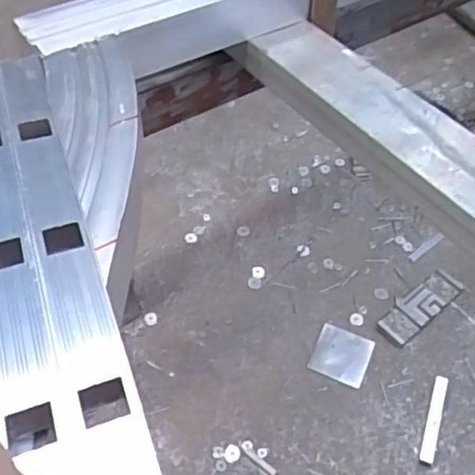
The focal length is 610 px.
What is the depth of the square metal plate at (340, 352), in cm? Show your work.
Edge pixels: (315, 345), (368, 366)
Real size ≈ 10.6 cm
Apparent size = √((368 − 315)² + (366 − 345)²) = 57 px
Distance = focal length × real size / apparent size = 610 × 10.6 / 57 = 113.4 cm
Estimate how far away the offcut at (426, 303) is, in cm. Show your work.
Edge pixels: (385, 336), (451, 276)
Real size ≈ 17.6 cm
Apparent size = √((451 − 385)² + (336 − 276)²) = 89 px
Distance = focal length × real size / apparent size = 610 × 17.6 / 89 = 120.6 cm
